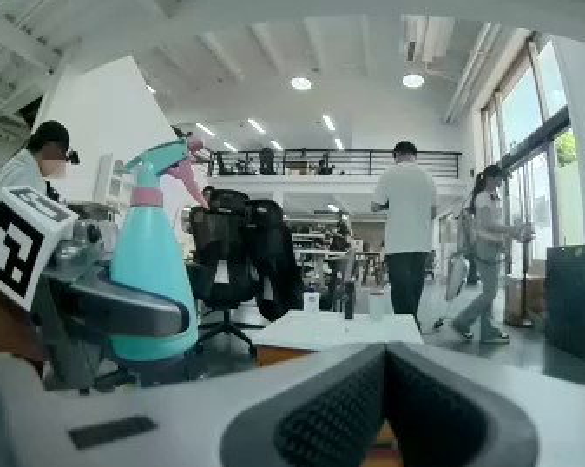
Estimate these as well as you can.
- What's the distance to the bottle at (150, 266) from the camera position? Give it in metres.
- roughly 0.22 meters
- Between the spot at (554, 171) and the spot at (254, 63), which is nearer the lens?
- the spot at (554, 171)
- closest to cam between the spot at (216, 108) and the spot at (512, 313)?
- the spot at (512, 313)
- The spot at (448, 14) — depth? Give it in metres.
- roughly 1.15 meters
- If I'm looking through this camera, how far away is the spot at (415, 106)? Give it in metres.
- roughly 6.02 meters
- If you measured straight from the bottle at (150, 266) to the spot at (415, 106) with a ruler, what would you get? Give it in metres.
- roughly 7.50 meters
